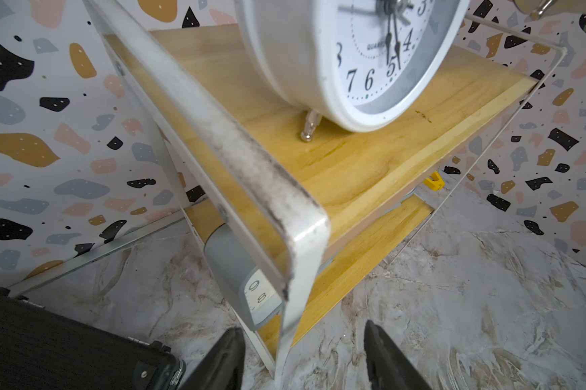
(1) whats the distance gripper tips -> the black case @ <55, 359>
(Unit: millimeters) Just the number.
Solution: 349
